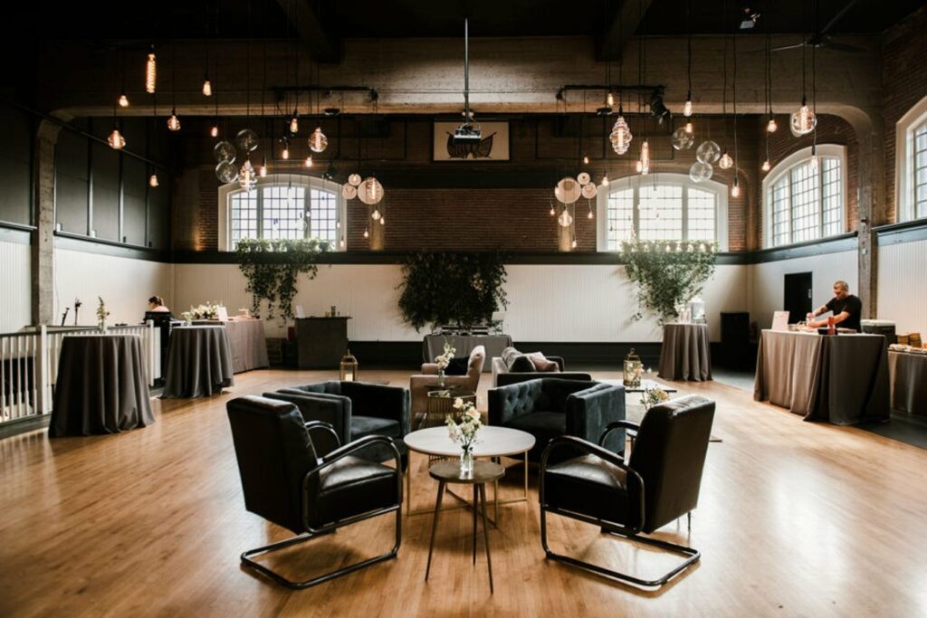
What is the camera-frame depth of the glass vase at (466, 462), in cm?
301.6
